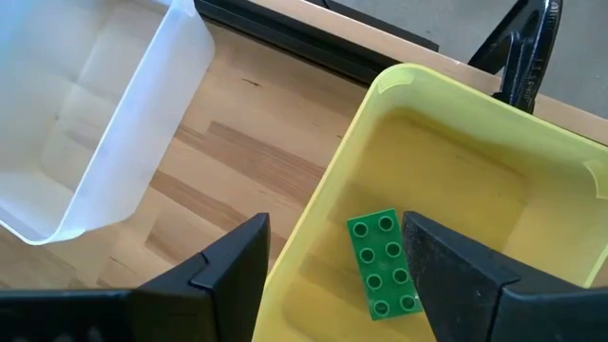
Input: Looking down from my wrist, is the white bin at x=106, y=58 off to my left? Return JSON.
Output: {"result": true}
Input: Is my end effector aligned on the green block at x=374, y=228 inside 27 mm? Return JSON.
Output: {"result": false}
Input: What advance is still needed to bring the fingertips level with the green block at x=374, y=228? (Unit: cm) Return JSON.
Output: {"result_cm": 6.0}
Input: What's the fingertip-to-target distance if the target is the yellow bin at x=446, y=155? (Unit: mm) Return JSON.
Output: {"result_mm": 133}
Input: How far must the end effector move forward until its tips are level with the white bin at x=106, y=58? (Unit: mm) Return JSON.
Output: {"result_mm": 183}
